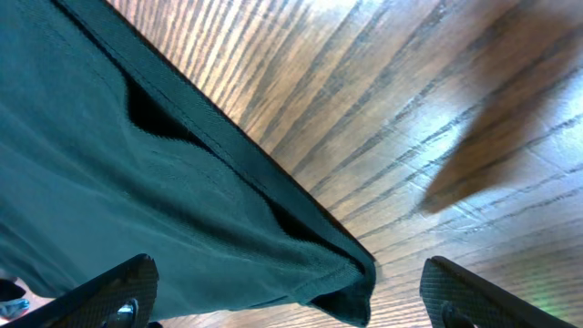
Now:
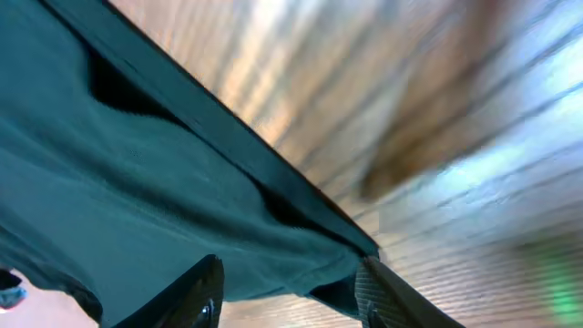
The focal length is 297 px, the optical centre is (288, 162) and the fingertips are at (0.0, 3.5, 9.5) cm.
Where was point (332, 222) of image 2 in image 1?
[334, 237]
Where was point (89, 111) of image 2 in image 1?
[123, 132]
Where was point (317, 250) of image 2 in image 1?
[319, 261]
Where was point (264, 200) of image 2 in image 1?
[274, 215]
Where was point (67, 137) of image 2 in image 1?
[96, 152]
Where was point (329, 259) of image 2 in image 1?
[330, 270]
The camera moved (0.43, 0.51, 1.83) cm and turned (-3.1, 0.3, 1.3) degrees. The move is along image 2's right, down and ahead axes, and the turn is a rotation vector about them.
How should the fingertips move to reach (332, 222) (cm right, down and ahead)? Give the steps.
Match in image 1: (334, 237)
Lens distortion: small
Corrected for the turn = (334, 237) rotated by (3.1, -0.3, -1.3) degrees = (333, 219)
Shift in y = 219 − 222 = -3 px, too small to triangulate
Depth ≈ 11.8 cm
Right of the camera = (x − centre x) × depth / focal length = (332 − 288) × 11.8 / 297 = 1.7 cm
Down from the camera = (y − centre y) × depth / focal length = (222 − 162) × 11.8 / 297 = 2.4 cm
Offset = (right, down, depth) − fingertips = (1.7, 2.4, 11.8) − (0.0, 3.5, 9.5) = (1.7, -1.1, 2.3) cm
Would closing now pinch that exact spot? no
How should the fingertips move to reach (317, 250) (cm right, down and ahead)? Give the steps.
Match in image 1: (319, 261)
Lens distortion: small
Corrected for the turn = (319, 261) rotated by (3.1, -0.3, -1.3) degrees = (319, 243)
Shift in y = 243 − 250 = -7 px, too small to triangulate
Depth ≈ 13.0 cm
Right of the camera = (x − centre x) × depth / focal length = (317 − 288) × 13.0 / 297 = 1.3 cm
Down from the camera = (y − centre y) × depth / focal length = (250 − 162) × 13.0 / 297 = 3.9 cm
Offset = (right, down, depth) − fingertips = (1.3, 3.9, 13.0) − (0.0, 3.5, 9.5) = (1.3, 0.4, 3.5) cm
Would closing now pinch that exact spot? no
